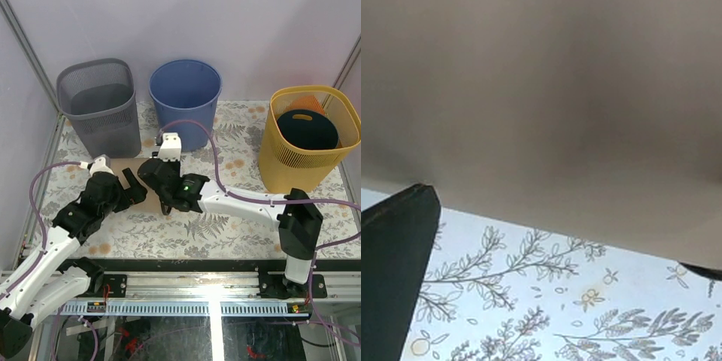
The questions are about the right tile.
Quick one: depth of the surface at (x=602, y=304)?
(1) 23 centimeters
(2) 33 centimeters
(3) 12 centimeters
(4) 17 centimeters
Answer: 2
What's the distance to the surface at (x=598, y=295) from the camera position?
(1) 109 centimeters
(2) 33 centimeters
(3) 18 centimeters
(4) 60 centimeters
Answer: 2
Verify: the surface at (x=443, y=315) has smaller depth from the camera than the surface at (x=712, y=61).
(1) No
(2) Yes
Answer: 1
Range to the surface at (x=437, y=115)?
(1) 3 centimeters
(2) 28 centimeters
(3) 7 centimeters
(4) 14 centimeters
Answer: 4
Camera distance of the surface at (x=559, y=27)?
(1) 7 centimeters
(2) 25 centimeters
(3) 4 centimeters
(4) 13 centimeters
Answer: 4
